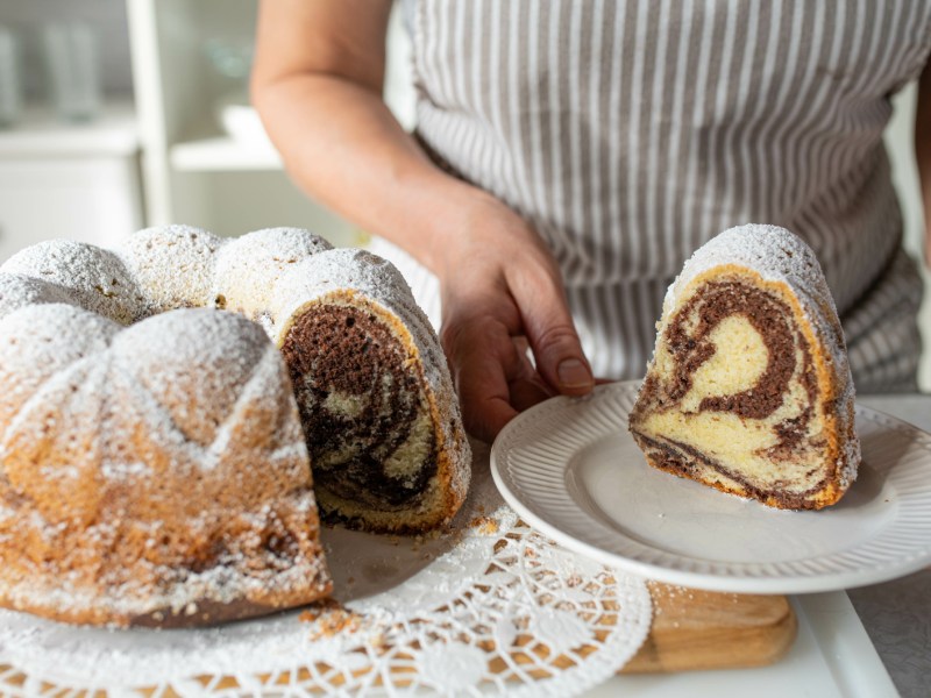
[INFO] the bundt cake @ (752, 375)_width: 0.085 meters
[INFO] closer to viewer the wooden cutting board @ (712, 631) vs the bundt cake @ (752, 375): The wooden cutting board
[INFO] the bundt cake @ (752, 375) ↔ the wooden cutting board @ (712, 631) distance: 0.121 meters
